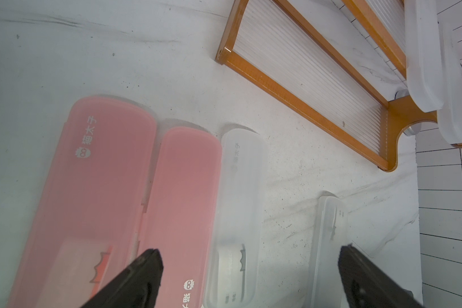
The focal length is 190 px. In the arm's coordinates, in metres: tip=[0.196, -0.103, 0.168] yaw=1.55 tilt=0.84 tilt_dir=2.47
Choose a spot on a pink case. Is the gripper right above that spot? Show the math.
Pink case: at (81, 241)
Where the gripper would land: (170, 213)
Gap right in the picture ≈ -0.078 m
Gap up in the picture ≈ -0.017 m
Picture right, in the arm's axes = (cos(yaw), sin(yaw)) = (cos(1.55), sin(1.55)) = (0.021, 1.000)
Picture up, in the arm's axes = (-sin(yaw), cos(yaw)) = (-1.000, 0.021)
Move = gap right * picture right + gap up * picture up = -0.078 * (0.021, 1.000) + (-0.017) * (-1.000, 0.021) = (0.015, -0.078) m
New position = tip + move = (0.196, -0.103) + (0.015, -0.078) = (0.211, -0.181) m
Distance to move = sqrt(0.015^2 + (-0.078)^2) = 0.079 m
Lined up (within 0.02 m)? 0.079 >= 0.02, so no
